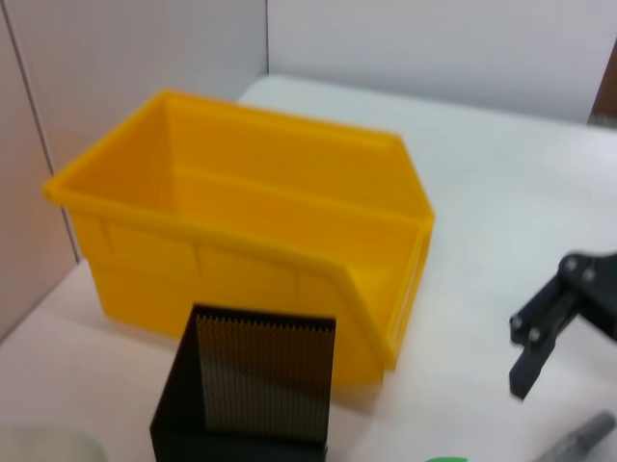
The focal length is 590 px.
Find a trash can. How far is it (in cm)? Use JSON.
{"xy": [241, 220], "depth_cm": 48.8}
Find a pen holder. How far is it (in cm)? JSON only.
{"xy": [252, 386], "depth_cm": 32.4}
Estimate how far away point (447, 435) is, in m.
0.367
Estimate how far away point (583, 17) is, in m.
0.656
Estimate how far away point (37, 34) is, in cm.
38.7
